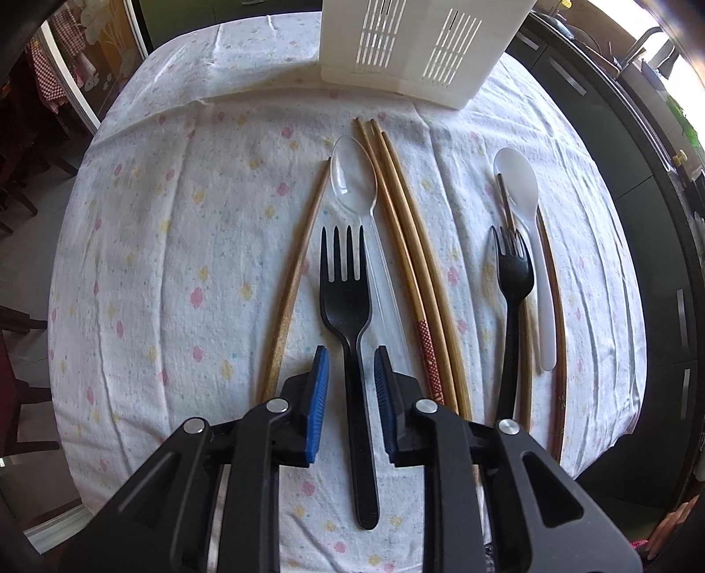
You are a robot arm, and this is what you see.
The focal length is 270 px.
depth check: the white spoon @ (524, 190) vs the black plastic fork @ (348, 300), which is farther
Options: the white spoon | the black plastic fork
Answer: the white spoon
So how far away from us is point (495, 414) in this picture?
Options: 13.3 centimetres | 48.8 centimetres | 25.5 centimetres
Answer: 13.3 centimetres
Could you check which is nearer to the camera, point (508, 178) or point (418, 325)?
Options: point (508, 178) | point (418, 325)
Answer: point (418, 325)
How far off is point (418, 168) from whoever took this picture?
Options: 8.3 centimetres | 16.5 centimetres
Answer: 16.5 centimetres
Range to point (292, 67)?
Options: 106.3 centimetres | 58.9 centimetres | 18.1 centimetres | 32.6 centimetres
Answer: 18.1 centimetres
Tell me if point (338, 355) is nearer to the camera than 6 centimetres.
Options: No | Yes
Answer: No
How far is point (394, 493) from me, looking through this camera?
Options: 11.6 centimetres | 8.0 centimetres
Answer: 11.6 centimetres
